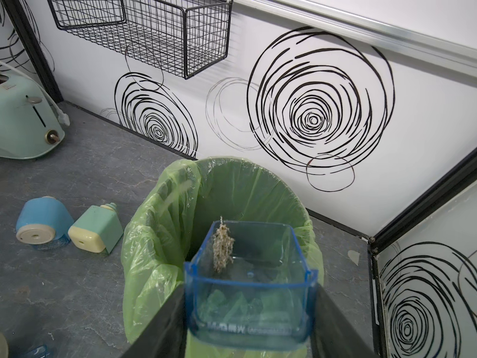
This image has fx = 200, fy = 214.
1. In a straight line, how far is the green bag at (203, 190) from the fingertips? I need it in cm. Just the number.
22.2
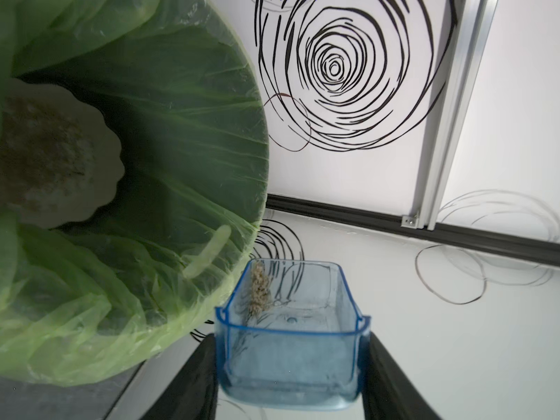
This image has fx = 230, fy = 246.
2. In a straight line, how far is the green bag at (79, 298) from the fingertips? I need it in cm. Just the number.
10.7
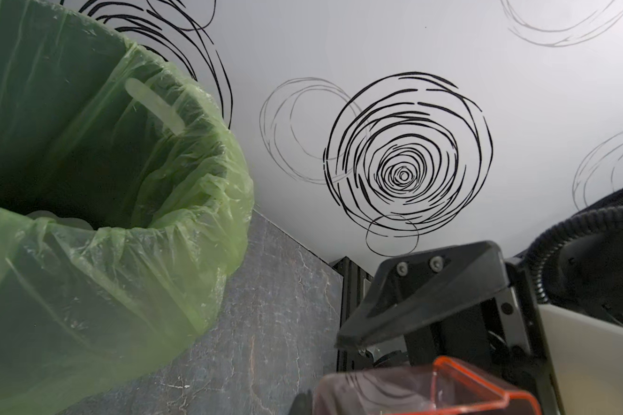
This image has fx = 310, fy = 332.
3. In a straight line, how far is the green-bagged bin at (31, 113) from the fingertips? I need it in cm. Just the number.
33.0
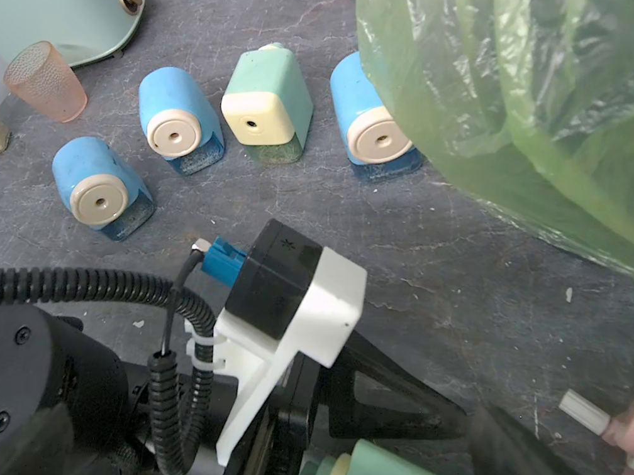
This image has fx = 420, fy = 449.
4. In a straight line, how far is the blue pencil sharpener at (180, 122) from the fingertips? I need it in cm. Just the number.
30.7
